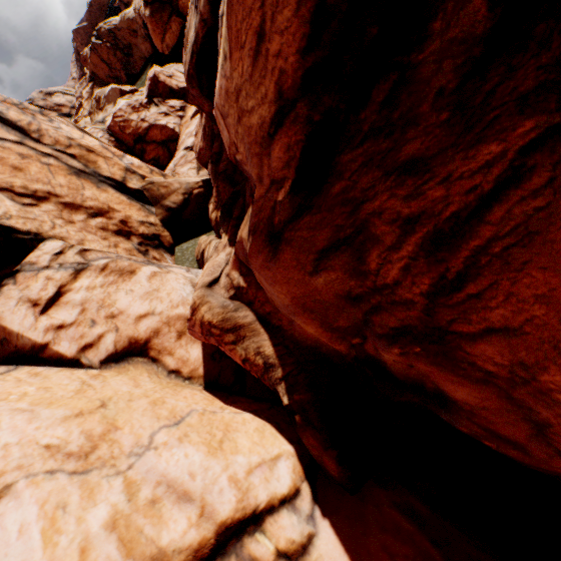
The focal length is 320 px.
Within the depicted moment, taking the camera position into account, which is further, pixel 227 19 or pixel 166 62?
pixel 166 62

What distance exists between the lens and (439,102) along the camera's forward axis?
3775 millimetres

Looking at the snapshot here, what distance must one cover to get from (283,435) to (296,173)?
5772mm

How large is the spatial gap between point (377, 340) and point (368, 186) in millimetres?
2318

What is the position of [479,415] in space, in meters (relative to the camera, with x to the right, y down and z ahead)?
(2.66, 1.80, 4.15)

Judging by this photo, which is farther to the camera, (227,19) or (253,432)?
(253,432)

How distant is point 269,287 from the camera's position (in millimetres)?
6490

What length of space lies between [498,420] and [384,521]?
3.08m

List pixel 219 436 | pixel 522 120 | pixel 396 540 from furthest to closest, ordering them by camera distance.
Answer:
1. pixel 219 436
2. pixel 396 540
3. pixel 522 120

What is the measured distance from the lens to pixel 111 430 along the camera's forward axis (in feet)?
24.9

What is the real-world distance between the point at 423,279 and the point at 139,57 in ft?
296

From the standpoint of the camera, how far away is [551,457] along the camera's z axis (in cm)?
383

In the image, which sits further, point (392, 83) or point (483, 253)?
point (392, 83)

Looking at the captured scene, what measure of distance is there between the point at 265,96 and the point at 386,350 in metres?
4.13

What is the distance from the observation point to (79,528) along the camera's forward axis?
18.5 ft

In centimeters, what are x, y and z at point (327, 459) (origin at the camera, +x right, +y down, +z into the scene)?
(87, 329, 586)

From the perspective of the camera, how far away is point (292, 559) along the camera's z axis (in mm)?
5680

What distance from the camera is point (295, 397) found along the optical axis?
636 cm

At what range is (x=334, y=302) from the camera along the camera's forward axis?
5.52m

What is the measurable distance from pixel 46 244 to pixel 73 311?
3.80 metres

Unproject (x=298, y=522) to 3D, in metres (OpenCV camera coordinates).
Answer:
(0.35, 4.60, 6.08)

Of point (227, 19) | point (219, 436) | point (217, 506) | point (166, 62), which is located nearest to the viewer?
point (227, 19)

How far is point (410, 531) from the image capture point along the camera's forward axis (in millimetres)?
5282
